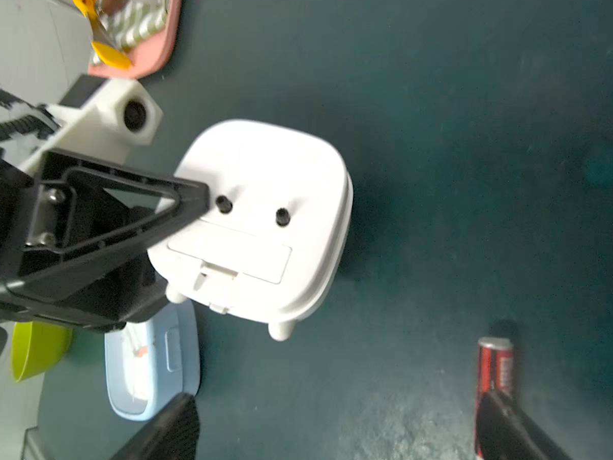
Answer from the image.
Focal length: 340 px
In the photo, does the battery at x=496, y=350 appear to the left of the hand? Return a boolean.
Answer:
False
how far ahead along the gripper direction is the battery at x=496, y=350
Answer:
Approximately 43mm.
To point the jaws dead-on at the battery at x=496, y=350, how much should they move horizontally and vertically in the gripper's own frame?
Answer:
69mm to the right, then 22mm down.
